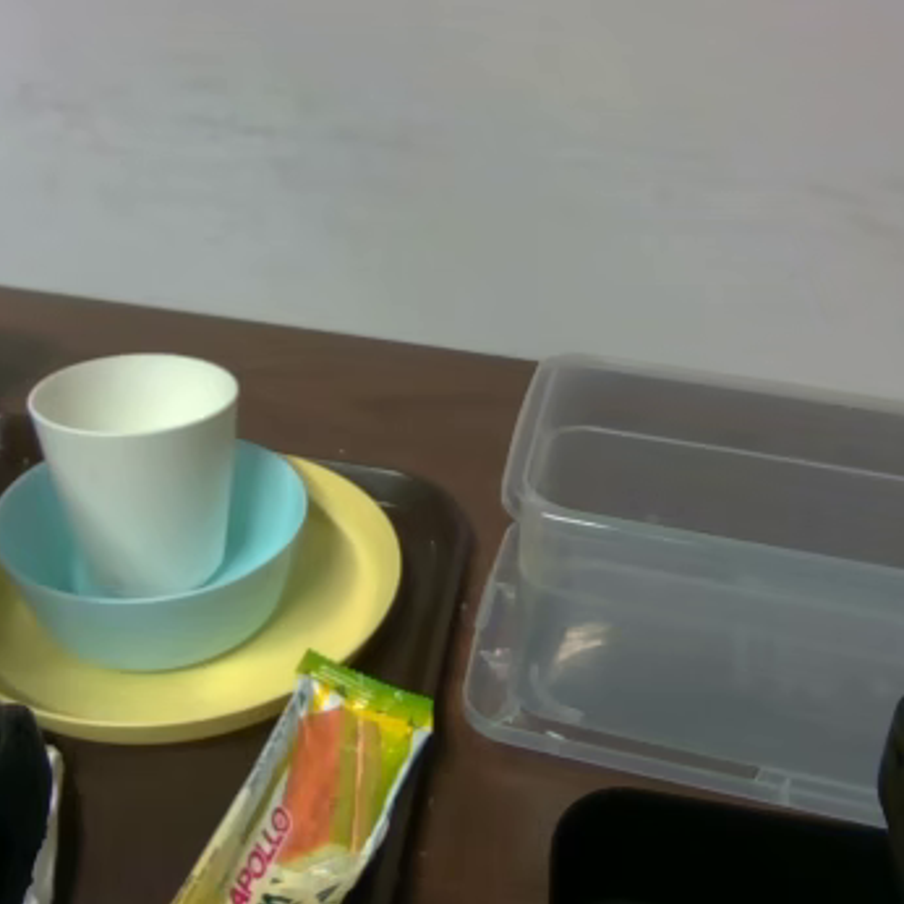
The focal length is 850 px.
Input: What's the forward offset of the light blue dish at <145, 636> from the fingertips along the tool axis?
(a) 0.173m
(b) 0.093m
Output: a
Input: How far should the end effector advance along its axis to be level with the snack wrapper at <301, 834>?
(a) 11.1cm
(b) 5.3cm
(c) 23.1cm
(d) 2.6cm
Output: a
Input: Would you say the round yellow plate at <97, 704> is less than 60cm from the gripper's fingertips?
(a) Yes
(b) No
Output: a
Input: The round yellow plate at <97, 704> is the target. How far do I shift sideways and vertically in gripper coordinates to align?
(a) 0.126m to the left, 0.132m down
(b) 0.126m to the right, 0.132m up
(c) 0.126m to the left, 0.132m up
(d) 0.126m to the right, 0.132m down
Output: a
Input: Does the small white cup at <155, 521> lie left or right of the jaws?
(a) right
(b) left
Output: b
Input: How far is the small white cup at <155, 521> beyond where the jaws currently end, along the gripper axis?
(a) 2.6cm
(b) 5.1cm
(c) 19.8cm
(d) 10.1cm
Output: c
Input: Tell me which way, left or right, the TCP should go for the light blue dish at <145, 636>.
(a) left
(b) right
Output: a
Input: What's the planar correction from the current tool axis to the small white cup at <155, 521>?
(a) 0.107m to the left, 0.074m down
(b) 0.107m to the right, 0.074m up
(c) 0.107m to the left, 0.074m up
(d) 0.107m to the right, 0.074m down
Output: a
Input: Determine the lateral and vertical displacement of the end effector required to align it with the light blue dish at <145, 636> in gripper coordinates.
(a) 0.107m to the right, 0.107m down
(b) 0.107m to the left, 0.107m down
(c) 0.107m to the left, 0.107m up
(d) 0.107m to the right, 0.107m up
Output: b
